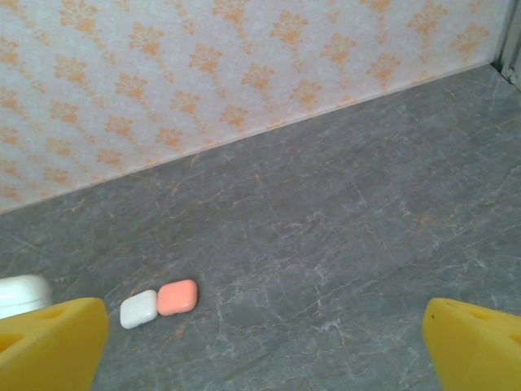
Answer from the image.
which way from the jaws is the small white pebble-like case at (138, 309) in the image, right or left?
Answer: Left
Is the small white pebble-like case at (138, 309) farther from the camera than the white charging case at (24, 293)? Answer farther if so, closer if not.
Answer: Farther
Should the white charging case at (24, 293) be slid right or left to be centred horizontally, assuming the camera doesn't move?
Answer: Right
